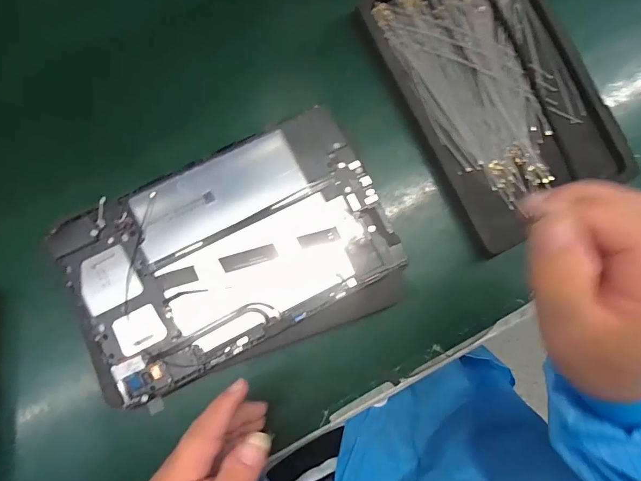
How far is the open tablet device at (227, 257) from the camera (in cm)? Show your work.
Opposite edges: (82, 332), (381, 206)
Physical size ≈ 25.4 cm
Apparent size = √((381 - 82)² + (332 - 206)²) = 324 px
Focal length ≈ 390 px
Distance from the camera = focal length · physical size / apparent size = 390 · 25.4 / 324 = 30.6 cm
